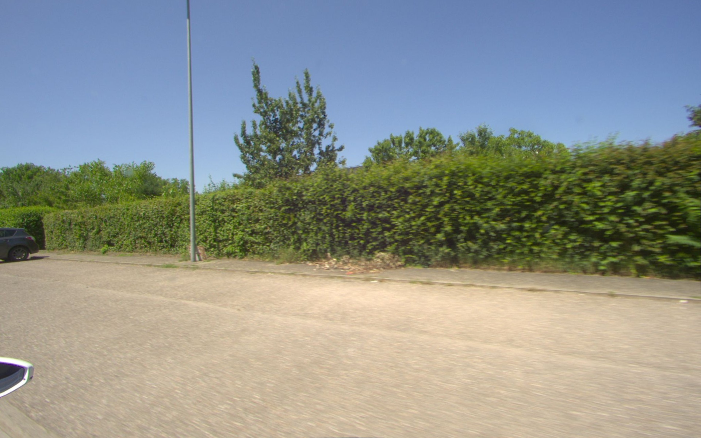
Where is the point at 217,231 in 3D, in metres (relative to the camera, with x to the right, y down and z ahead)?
(-4.50, 0.19, 12.07)

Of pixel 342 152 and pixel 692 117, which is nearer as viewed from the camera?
pixel 692 117

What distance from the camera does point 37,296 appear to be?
24.9 feet

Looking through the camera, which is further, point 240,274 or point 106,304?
point 240,274

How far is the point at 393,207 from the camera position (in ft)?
28.6

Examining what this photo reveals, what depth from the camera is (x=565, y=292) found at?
18.5ft

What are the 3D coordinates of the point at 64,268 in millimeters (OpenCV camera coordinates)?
(-9898, 1425, 12371)

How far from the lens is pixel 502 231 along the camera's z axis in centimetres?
754

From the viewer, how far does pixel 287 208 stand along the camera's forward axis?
411 inches

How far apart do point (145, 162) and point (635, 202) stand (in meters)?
20.6

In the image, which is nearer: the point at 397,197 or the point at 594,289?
the point at 594,289

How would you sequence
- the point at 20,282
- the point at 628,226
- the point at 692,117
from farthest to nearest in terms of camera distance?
the point at 20,282, the point at 692,117, the point at 628,226

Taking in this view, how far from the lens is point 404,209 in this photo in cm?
853

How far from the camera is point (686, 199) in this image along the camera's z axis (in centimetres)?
585

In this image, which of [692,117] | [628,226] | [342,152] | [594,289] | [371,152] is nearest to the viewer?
[594,289]

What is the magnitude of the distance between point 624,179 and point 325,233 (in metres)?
6.59

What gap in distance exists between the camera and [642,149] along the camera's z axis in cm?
638

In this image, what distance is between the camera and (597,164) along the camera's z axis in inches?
263

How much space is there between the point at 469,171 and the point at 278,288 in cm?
482

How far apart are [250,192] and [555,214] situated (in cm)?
833

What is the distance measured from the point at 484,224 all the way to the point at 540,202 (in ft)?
3.76

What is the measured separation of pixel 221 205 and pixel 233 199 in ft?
1.58

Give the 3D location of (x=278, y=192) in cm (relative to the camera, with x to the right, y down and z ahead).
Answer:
(-214, -95, 1055)
